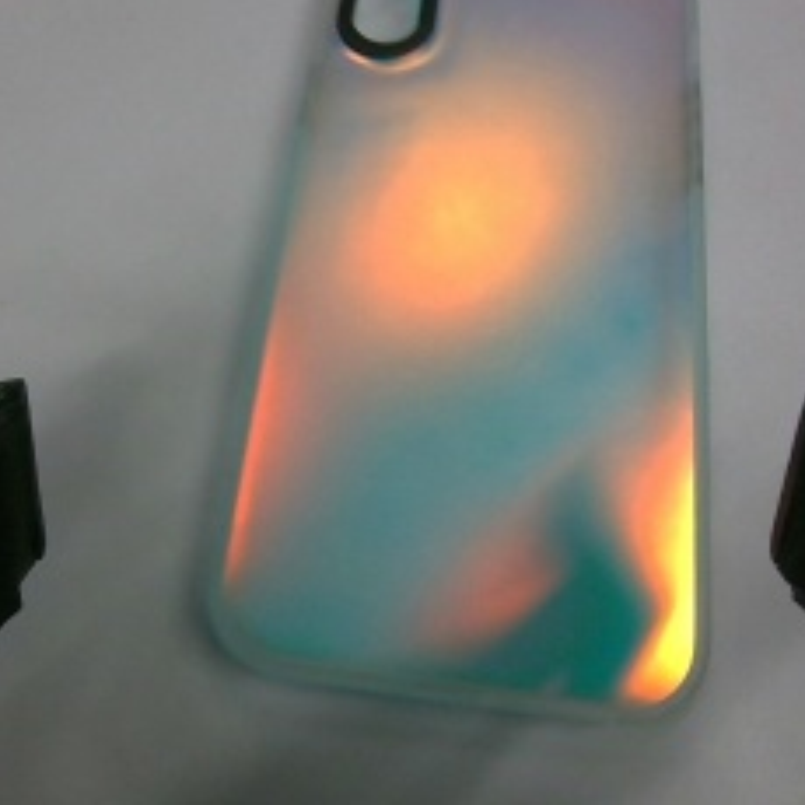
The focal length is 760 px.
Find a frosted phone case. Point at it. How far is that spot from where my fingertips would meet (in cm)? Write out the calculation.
Where the fingertips would meet: at (400, 436), depth ≈ 11.4 cm
Frosted phone case: at (456, 561), depth ≈ 12.4 cm
Forward = object depth − fingertip depth = 12.4 − 11.4 = 1.0 cm
Right of the fingertips ≈ 1.0 cm
Down from the fingertips ≈ 2.1 cm
Distance = √(forward² + right² + down²) = √(1.0² + 1.0² + 2.1²) = 2.5 cm
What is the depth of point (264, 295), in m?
0.140
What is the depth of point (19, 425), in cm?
8.3
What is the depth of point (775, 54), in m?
0.156
